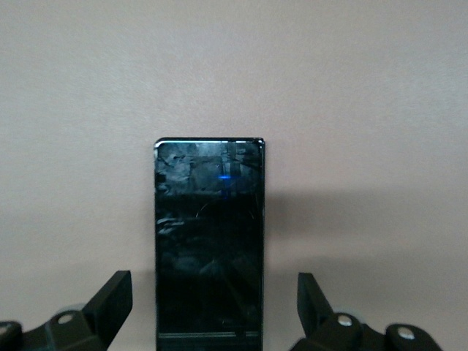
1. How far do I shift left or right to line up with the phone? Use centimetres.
Left 0.6 cm.
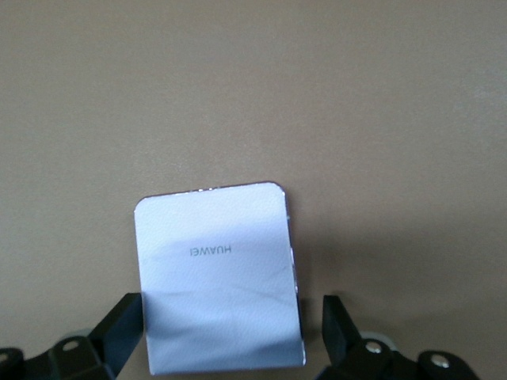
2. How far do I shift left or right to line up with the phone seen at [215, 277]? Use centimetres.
Left 0.8 cm.
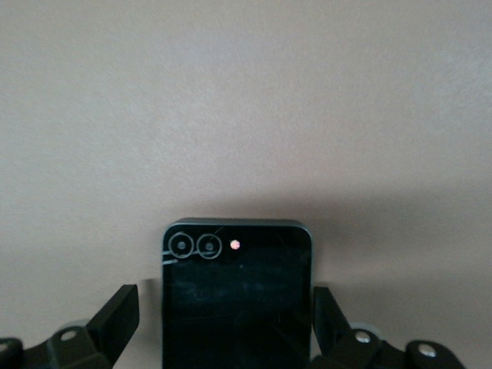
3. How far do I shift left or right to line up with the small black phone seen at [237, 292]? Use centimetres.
Right 0.5 cm.
